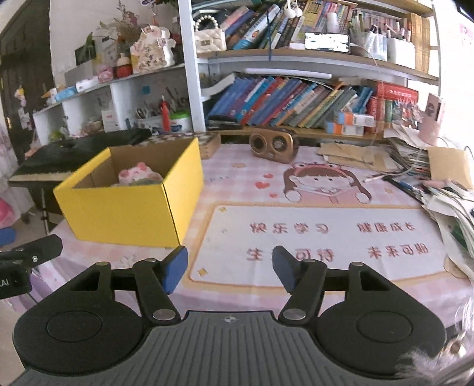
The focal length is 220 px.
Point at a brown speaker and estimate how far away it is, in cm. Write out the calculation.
Position in the image: (272, 145)
Edge pixels: (270, 160), (276, 129)
Span in the image = sqrt((276 - 270)^2 + (160 - 129)^2) = 32 px
Physical span: about 8.6 cm
Distance = focal length * physical span / span in the image = 220 * 8.6 / 32 = 59.1 cm
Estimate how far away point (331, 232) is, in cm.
34.4
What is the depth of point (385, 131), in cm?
58.9
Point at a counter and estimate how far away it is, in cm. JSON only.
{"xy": [326, 214], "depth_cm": 38.8}
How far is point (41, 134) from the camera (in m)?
1.038
